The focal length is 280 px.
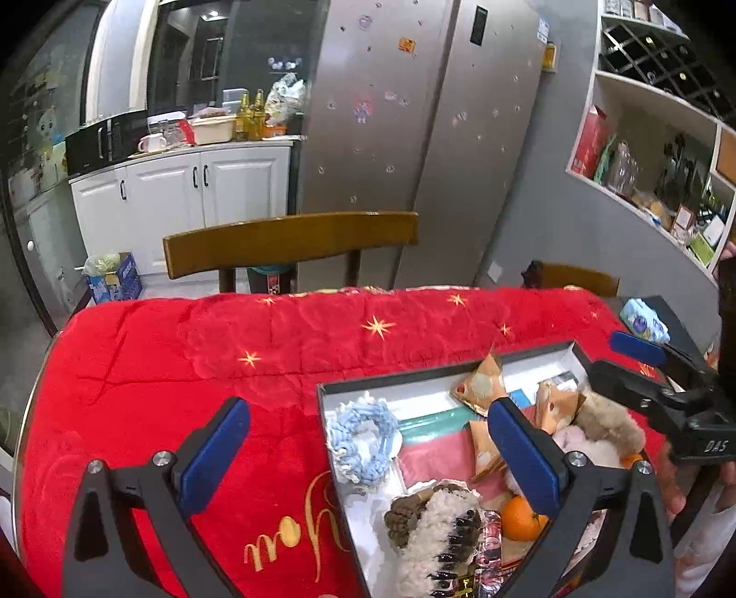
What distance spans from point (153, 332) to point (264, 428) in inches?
7.00

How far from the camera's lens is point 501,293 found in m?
0.42

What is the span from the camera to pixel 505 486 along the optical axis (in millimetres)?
179

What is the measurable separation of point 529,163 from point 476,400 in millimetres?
1304

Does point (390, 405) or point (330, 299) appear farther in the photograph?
point (330, 299)

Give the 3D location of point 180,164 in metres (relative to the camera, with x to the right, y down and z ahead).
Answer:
(-0.953, -0.760, 1.043)

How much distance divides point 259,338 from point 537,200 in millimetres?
1296

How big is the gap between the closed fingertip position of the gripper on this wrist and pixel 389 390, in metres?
0.10

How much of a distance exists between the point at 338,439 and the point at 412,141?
1069 millimetres

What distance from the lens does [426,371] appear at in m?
0.23

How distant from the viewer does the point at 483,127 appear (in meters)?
0.90

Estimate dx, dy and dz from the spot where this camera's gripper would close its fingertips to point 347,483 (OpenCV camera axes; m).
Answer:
(-0.014, 0.088, 0.047)

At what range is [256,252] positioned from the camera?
1.648ft

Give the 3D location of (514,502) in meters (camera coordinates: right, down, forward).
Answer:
(0.111, 0.143, 0.156)

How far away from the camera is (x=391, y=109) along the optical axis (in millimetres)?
817

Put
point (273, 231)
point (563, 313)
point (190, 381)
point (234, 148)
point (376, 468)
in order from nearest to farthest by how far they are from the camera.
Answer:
point (376, 468) → point (190, 381) → point (563, 313) → point (273, 231) → point (234, 148)

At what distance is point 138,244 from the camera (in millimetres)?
1225

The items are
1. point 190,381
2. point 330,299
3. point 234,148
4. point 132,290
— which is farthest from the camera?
point 132,290

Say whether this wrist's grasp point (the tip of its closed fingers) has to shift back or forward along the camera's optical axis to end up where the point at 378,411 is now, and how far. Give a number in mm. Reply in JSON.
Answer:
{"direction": "forward", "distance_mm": 62}

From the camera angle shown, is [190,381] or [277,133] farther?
[277,133]

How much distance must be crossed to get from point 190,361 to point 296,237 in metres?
0.36

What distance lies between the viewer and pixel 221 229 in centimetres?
43.5

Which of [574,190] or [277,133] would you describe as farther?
[277,133]

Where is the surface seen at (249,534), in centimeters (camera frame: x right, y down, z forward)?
(-8.0, 15.0, 13.5)

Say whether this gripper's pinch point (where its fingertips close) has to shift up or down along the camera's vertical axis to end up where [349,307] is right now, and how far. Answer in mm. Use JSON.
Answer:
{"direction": "up", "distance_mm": 42}

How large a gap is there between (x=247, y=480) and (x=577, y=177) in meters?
1.34

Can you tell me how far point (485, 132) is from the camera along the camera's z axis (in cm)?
91.9
